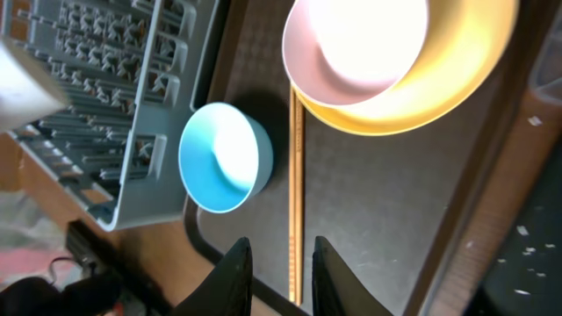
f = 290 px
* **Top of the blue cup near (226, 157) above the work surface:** 4.6 cm
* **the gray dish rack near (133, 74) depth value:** 45.4 cm
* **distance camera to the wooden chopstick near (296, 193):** 31.0 cm
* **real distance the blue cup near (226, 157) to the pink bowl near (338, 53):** 18.2 cm
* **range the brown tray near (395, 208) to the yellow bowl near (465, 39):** 15.0 cm
